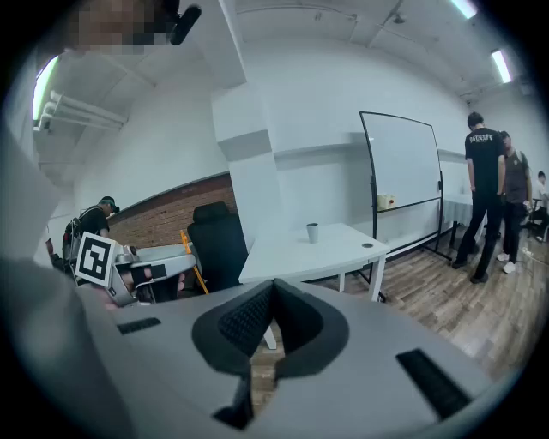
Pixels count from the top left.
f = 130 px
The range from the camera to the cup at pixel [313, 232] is 31.3 inches.
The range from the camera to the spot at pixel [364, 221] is 49.7 inches.
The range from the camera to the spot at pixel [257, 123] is 32.7 inches.
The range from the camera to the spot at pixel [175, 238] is 55.5 inches.
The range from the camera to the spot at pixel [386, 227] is 49.6 inches.
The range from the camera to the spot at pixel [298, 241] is 35.3 inches.
